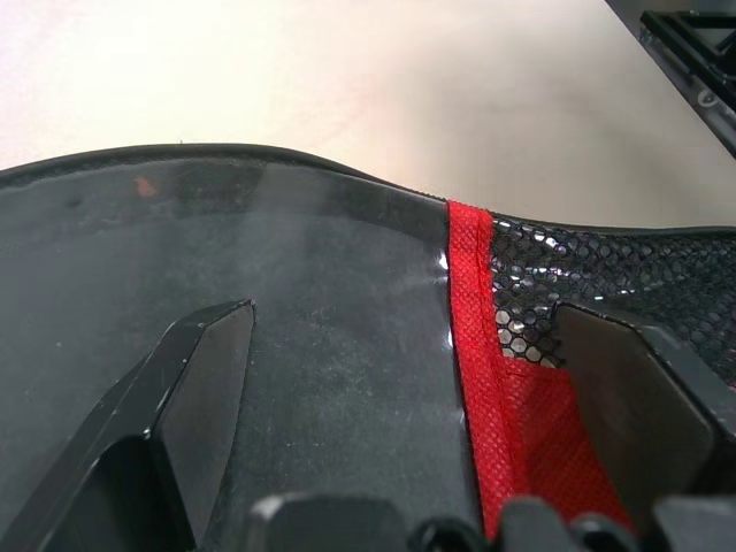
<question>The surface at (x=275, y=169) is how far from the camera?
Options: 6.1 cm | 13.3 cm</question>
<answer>13.3 cm</answer>
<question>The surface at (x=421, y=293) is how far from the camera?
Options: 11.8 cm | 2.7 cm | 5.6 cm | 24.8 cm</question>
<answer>11.8 cm</answer>
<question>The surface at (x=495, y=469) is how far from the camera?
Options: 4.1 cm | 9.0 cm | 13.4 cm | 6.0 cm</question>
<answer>9.0 cm</answer>
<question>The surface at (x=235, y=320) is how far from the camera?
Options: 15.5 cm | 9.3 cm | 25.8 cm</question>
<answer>9.3 cm</answer>
